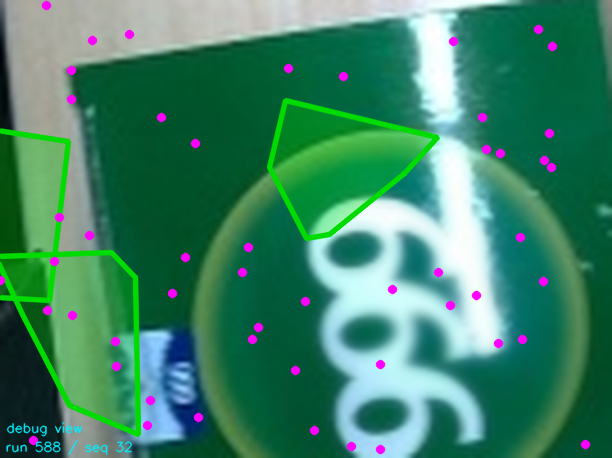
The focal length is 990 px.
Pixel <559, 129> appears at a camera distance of fourteen centimetres.
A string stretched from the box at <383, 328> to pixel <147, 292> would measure three centimetres.
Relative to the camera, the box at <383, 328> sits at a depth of fourteen centimetres.
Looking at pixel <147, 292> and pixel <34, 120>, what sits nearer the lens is pixel <147, 292>.
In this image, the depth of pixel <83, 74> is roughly fourteen centimetres.
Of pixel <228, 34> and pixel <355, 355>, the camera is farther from pixel <228, 34>.
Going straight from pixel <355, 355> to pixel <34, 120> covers eleven centimetres.
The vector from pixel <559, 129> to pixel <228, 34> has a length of ten centimetres.
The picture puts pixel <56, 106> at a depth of twenty-two centimetres.
